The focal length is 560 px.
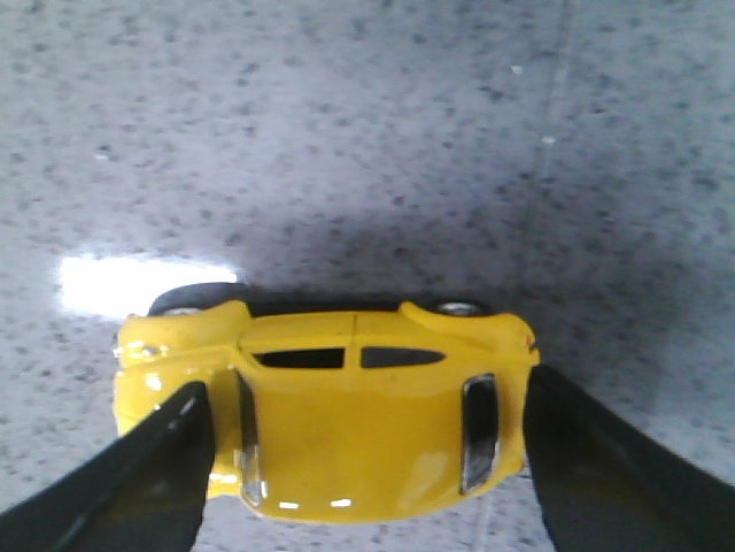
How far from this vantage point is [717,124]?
139 millimetres

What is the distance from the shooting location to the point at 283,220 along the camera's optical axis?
142 millimetres

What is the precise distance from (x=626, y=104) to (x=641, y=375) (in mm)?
70

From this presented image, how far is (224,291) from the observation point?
14.5cm

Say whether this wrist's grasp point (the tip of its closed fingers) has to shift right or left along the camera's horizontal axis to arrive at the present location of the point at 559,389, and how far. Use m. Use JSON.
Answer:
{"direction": "right", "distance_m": 0.032}

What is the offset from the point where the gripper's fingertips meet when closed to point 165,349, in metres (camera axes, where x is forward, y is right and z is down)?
(0.004, -0.045, -0.014)

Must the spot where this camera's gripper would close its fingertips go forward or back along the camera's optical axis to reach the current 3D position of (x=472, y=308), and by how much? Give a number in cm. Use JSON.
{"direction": "forward", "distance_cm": 2.2}

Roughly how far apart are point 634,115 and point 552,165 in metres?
0.022

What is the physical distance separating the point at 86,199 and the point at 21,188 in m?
0.016

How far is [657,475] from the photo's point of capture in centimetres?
7.5

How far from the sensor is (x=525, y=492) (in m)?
0.157

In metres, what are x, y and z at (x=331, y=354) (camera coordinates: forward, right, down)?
(0.117, -0.007, 0.019)

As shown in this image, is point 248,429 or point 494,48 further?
point 494,48

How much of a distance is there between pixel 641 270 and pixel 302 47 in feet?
0.332

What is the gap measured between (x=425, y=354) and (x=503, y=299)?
39 millimetres

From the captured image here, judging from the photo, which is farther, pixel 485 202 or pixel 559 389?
pixel 485 202

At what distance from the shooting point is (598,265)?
5.72 inches

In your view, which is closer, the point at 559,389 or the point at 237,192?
the point at 559,389

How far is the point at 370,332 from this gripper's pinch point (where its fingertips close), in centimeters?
1.7

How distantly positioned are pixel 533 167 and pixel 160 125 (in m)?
0.092

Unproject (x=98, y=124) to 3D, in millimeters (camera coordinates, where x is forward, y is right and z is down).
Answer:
(137, -64, -33)

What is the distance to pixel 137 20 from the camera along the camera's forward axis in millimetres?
133

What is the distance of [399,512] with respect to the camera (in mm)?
110

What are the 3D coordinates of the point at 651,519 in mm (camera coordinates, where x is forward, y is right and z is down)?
(68, 35, 31)

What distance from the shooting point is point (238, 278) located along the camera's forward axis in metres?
0.144
